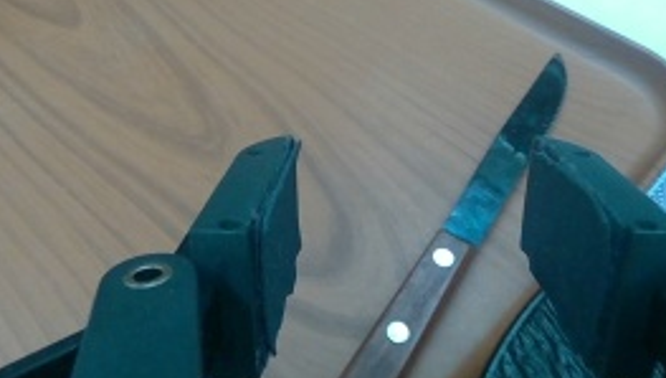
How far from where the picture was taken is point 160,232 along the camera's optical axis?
18.4 centimetres

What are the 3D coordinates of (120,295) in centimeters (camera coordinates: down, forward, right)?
(1.3, 6.8, -2.5)

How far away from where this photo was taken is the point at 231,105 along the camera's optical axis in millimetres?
217

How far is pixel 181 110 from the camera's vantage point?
8.54 inches

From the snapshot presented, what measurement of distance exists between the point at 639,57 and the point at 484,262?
11.2 centimetres

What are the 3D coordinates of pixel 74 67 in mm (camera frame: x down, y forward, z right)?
(-51, 234, -107)

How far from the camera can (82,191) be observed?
0.20 meters

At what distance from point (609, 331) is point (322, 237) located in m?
0.11

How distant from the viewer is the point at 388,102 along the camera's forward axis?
0.702ft

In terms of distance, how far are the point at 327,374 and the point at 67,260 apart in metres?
0.09

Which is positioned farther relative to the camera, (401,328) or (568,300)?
(401,328)

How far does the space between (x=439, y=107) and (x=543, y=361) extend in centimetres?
10.7

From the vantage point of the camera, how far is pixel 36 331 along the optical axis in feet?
0.55

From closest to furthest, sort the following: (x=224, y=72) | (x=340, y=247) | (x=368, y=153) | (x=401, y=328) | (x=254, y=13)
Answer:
1. (x=401, y=328)
2. (x=340, y=247)
3. (x=368, y=153)
4. (x=224, y=72)
5. (x=254, y=13)

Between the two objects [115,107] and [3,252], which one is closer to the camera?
[3,252]

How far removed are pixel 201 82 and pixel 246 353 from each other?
0.544ft

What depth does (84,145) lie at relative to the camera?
0.21 meters

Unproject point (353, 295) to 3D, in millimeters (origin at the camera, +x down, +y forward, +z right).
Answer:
(32, 167, 6)

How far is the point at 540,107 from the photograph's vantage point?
20.5 cm

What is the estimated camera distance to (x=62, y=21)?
25.3 centimetres

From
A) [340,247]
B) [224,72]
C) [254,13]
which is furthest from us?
[254,13]

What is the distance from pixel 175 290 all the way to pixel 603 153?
0.17 metres

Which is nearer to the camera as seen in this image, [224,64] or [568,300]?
[568,300]
